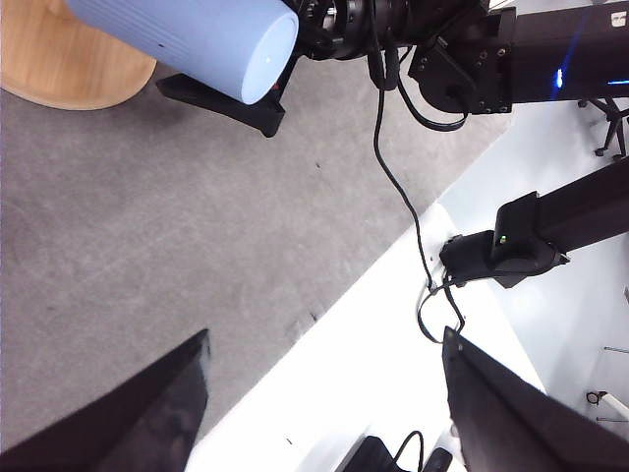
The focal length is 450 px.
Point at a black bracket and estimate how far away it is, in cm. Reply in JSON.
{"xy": [511, 247], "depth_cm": 49.8}
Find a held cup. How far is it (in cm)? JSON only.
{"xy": [188, 40], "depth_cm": 23.8}
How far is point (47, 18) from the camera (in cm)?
32.8
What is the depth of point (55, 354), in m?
0.296
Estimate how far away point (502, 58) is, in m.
0.311
